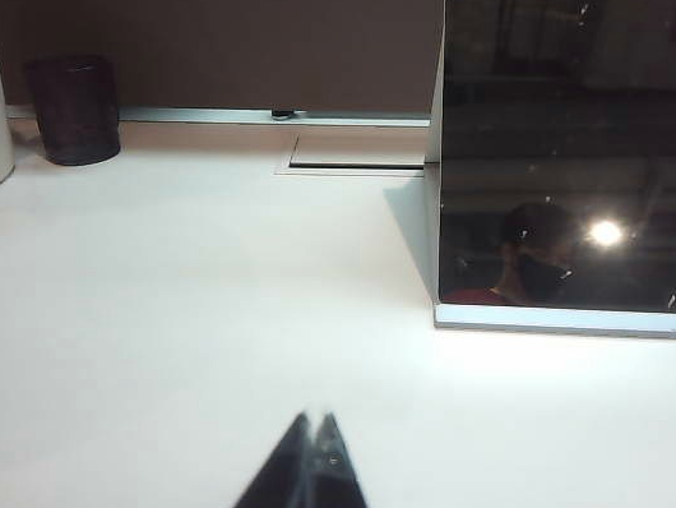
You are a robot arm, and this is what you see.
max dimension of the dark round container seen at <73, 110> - 11.4 cm
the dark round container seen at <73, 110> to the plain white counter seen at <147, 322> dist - 31.0 cm
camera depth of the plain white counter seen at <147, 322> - 37.6 cm
